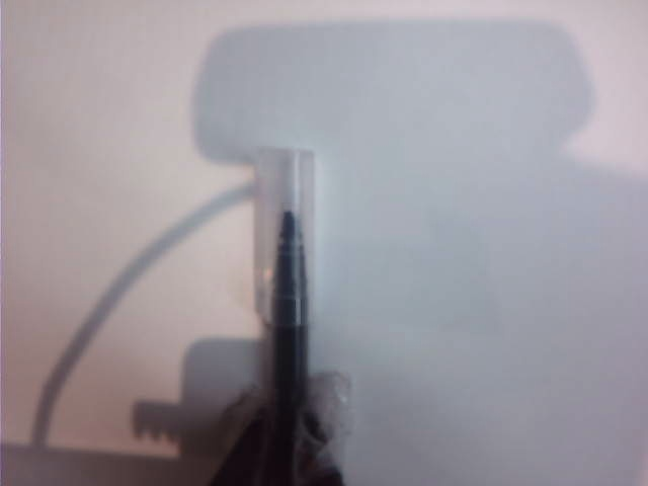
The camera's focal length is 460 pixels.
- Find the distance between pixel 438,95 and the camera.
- Maybe 104mm.
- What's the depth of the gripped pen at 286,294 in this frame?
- Looks like 107mm.
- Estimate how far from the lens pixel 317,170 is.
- The depth is 108mm.
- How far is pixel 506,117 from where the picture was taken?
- Approximately 103mm.
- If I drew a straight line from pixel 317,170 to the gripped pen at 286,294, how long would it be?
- It's about 30mm.
